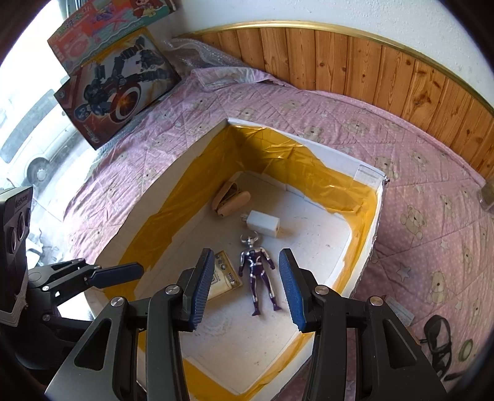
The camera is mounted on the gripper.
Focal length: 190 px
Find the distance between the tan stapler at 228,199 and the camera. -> 0.299 meters.
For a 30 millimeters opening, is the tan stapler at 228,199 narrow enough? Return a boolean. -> False
